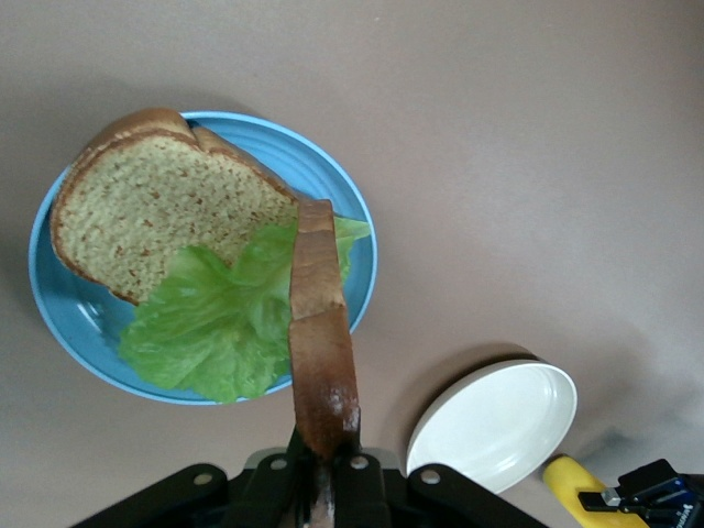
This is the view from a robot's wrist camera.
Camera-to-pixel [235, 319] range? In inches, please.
10.6 inches.
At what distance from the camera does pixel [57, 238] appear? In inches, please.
8.1 inches.
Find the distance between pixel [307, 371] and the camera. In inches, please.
4.9 inches.
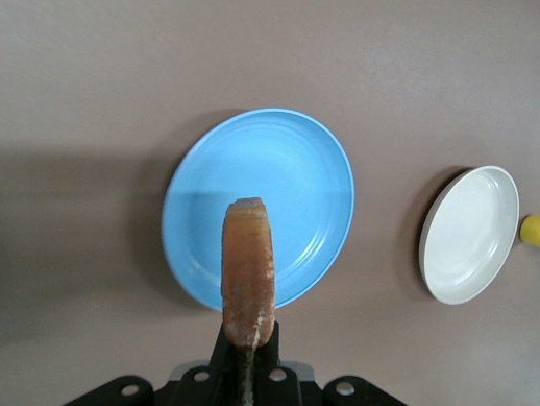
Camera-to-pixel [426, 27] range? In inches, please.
17.4 inches.
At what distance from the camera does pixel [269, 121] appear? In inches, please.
14.3 inches.
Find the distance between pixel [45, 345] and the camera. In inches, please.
13.2 inches.
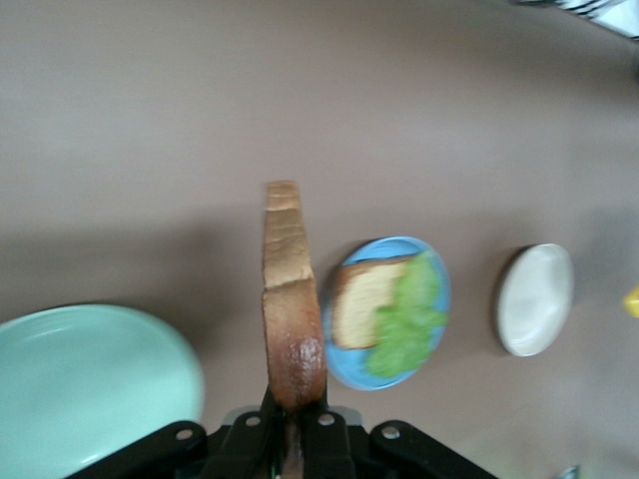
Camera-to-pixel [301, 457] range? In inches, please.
4.9 inches.
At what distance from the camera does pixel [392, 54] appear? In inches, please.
18.2 inches.
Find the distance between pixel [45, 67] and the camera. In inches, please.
11.7 inches.
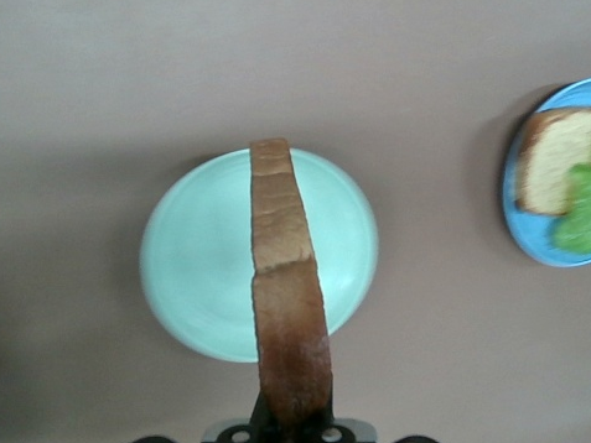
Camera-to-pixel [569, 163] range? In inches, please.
17.5 inches.
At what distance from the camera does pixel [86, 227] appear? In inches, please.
15.9 inches.
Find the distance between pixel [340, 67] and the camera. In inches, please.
16.1 inches.
